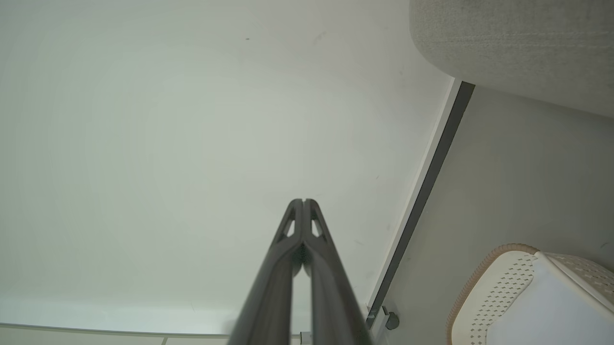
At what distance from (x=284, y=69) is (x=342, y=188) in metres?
0.380

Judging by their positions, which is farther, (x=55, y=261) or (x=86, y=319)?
(x=86, y=319)

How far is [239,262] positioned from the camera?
89.7 cm

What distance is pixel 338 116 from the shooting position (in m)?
0.629

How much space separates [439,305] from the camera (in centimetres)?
70.4

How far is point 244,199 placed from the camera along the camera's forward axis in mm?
749

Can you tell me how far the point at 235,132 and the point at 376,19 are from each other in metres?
0.434

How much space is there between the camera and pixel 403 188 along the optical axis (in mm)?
761

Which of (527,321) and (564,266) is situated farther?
(527,321)

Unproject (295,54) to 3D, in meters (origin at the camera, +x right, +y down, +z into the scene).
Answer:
(-0.026, -0.320, 0.545)

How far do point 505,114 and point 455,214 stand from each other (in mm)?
284

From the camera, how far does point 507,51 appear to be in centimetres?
19.4

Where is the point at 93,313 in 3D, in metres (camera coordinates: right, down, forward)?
(-0.971, 0.560, 1.015)

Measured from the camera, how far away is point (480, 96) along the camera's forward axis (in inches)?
23.21

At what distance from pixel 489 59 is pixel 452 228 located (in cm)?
56.6

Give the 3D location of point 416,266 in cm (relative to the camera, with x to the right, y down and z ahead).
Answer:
(39.3, 27.1, 82.9)

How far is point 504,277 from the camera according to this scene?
406mm

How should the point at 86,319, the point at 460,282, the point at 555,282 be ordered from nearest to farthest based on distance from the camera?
the point at 555,282, the point at 460,282, the point at 86,319

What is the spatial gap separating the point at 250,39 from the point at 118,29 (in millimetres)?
292

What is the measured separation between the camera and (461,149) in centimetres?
65.2

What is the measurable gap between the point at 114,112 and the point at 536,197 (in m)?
0.983

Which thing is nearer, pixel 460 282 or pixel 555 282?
pixel 555 282

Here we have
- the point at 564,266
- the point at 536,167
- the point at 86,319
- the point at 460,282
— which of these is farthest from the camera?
the point at 86,319
